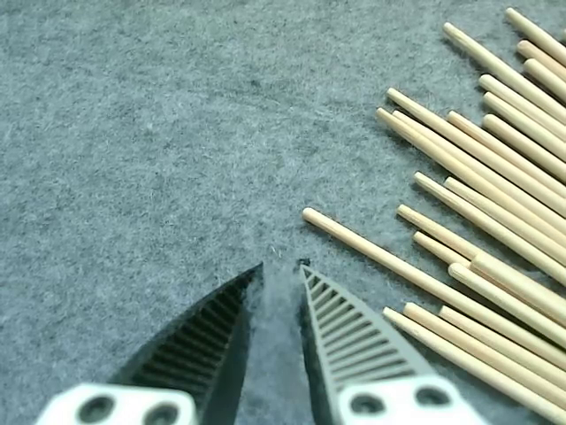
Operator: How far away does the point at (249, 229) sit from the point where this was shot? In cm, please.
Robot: ~18.1 cm
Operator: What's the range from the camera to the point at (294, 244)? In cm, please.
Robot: ~17.5 cm
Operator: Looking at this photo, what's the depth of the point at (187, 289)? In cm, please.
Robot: ~17.6 cm
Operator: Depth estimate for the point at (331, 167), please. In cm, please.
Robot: ~18.6 cm
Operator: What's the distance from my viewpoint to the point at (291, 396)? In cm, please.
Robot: ~15.1 cm
